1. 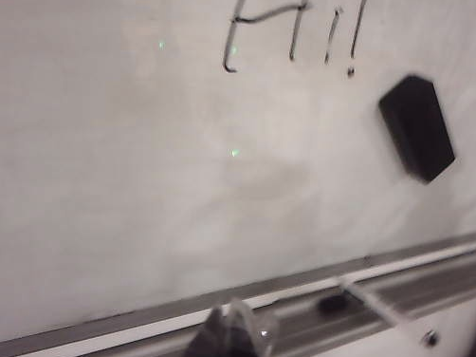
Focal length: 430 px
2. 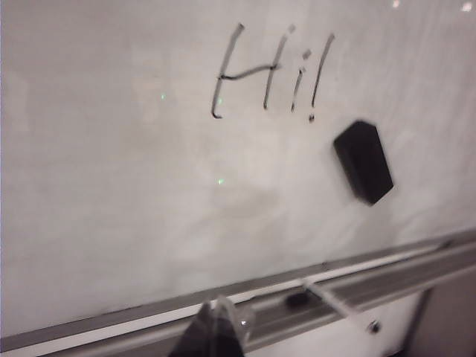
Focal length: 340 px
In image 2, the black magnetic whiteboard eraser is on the right.
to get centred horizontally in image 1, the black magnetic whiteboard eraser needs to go left.
